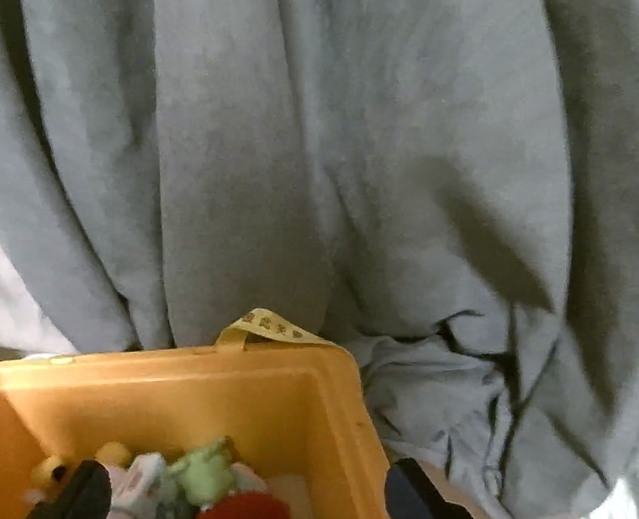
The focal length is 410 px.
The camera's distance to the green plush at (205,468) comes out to 9.8 in.
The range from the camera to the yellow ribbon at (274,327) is 11.1 in.
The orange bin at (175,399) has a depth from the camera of 10.8 in.
